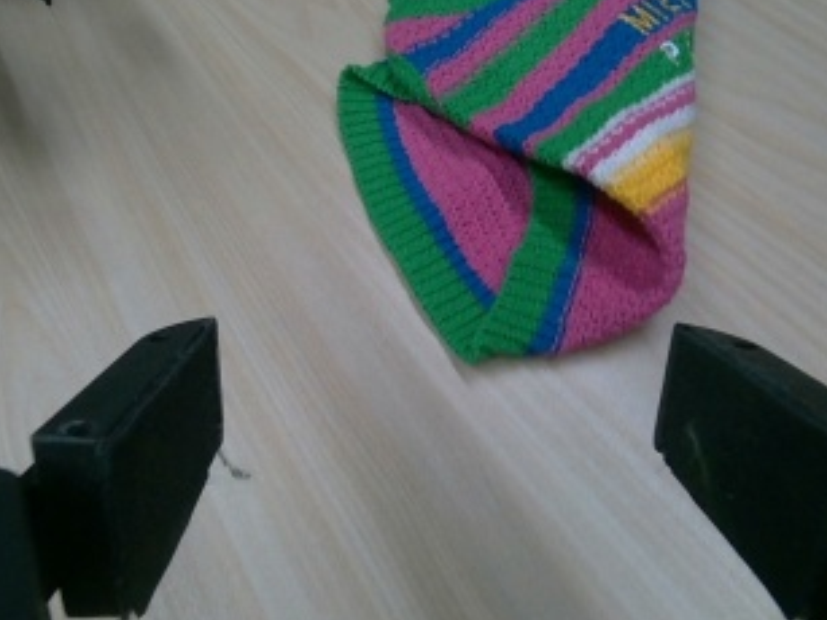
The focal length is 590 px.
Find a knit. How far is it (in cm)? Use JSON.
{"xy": [515, 122], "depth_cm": 21.7}
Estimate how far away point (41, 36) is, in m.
0.306
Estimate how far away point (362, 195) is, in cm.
23.2
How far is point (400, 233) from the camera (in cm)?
21.9
